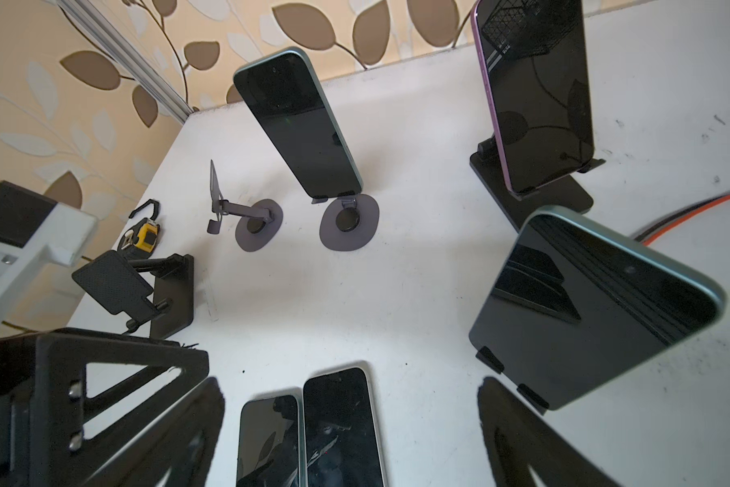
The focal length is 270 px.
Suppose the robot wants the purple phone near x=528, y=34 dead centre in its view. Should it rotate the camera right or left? right
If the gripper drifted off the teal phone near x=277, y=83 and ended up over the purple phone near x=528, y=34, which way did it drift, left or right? right
